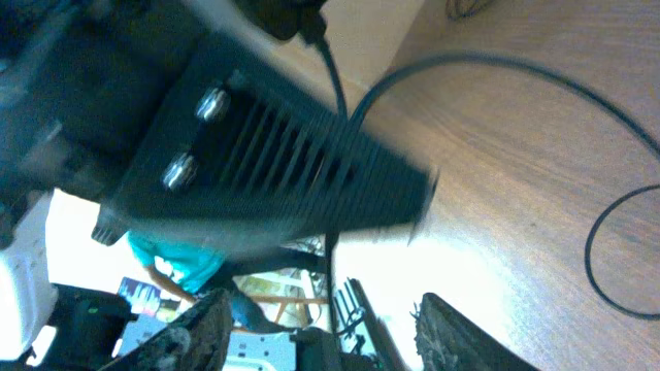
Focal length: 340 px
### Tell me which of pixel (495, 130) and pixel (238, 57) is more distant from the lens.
Pixel (495, 130), by depth.

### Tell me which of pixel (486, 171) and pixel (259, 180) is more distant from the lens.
Pixel (486, 171), by depth.

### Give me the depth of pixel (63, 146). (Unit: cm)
It's 9.1cm away.

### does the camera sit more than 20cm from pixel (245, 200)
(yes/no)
no

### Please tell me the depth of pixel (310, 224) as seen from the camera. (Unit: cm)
Maybe 8.4cm.

